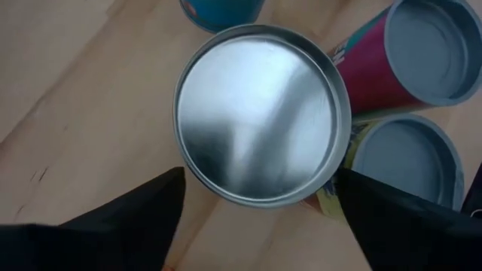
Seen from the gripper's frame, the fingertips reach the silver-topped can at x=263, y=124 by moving 0.0 inches to the left, 0.9 inches up and 0.3 inches forward.
